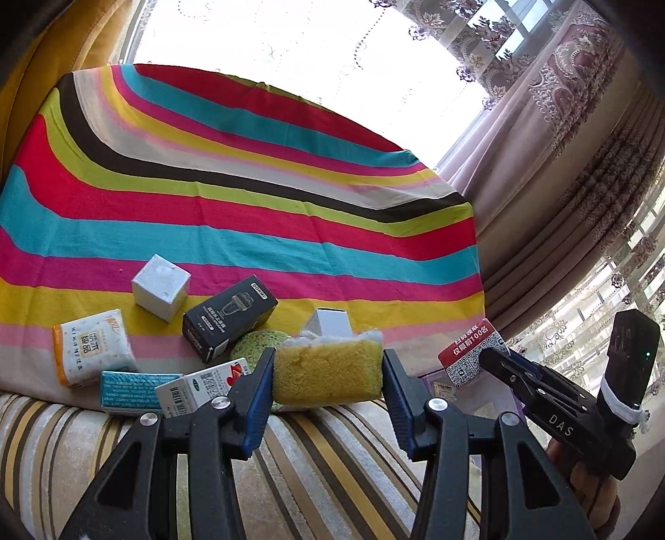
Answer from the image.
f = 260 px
Knock the yellow sponge located at (x=343, y=372) into the small white cube located at (x=160, y=283): which way does the small white cube located at (x=160, y=283) go on camera, right or left?
left

Which half, top or bottom, does the small white cube located at (x=160, y=283) occupy after the frame is given a three-quarter turn anticlockwise?
top

Suppose the lens faces north horizontally: is the black box located at (x=229, y=314) more to the east or west of the image centre?
west

If you had to point to where the barcoded medicine box located at (x=181, y=396) isn't, would you point right or left of centre?
right

Which way, left or right, should you tell someone standing in front of the camera and facing it to turn so the barcoded medicine box located at (x=181, y=396) is straight ahead?
right

